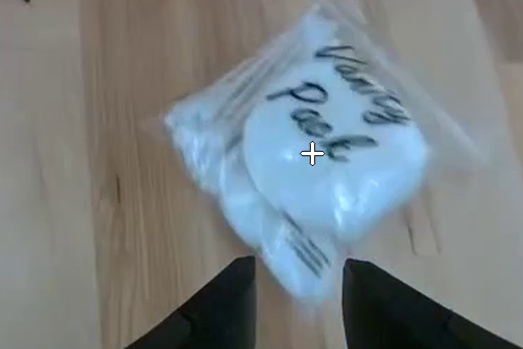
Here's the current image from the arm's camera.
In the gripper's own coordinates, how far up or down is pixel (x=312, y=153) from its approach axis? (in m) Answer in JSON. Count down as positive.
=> {"down_m": -0.016}
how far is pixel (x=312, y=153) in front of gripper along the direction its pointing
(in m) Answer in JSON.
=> {"value_m": 0.051}
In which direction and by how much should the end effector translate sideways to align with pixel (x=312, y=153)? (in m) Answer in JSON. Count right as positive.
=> {"right_m": 0.008}
